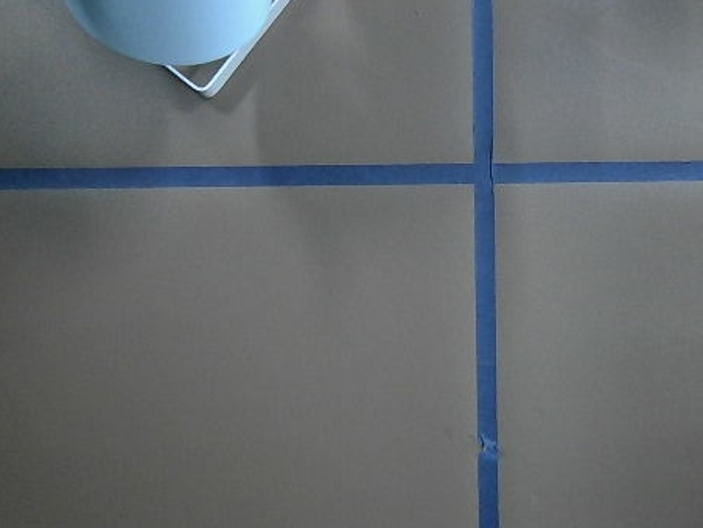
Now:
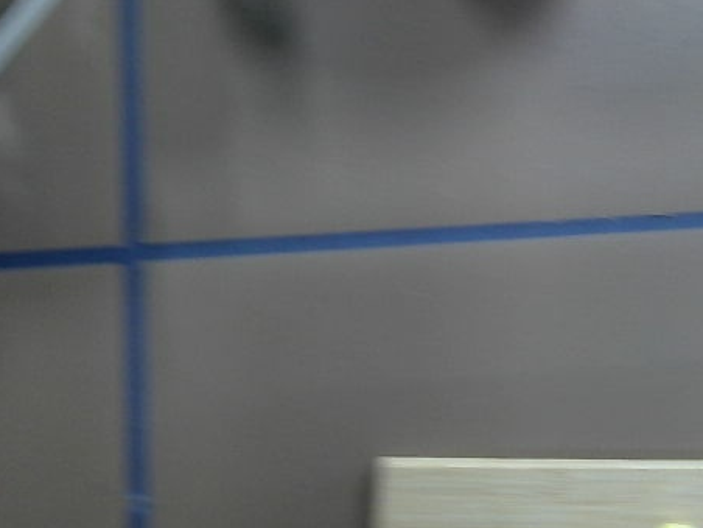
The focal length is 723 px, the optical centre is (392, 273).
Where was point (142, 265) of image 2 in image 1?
[490, 186]
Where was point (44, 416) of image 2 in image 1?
[383, 350]
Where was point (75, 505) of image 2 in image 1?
[416, 450]
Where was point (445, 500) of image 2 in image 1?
out of view
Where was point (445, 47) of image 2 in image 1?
out of view
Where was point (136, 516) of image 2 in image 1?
[482, 465]
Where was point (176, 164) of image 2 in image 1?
[533, 70]
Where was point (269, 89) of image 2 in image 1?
out of view
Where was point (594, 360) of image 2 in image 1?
out of view
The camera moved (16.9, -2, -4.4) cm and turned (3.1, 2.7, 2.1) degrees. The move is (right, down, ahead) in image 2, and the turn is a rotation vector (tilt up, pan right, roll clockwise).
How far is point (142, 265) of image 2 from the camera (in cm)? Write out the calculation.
Match in image 1: (490, 186)
Lens distortion: small
With the camera's turn undone = (490, 186) rotated by (-3.1, -2.7, -2.1) degrees = (453, 223)
Parallax in x = 453 - 142 = 311 px
Pixels from centre = 453 - 392 = 61 px
Depth = (focal length * move right - pixels from centre * move ahead) / parallax = (723 * 16.9 - 61 * (-4.4)) / 311 = (12218.7 - (-268.4)) / 311 = 12487.1 / 311 = 40.2 cm
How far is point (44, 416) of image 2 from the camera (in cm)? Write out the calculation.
Match in image 1: (383, 350)
Lens distortion: small
With the camera's turn undone = (383, 350) rotated by (-3.1, -2.7, -2.1) degrees = (352, 391)
Parallax in x = 352 - 44 = 308 px
Pixels from centre = 352 - 392 = -40 px
Depth = (focal length * move right - pixels from centre * move ahead) / parallax = (723 * 16.9 - (-40) * (-4.4)) / 308 = (12218.7 - 176) / 308 = 12042.7 / 308 = 39.1 cm
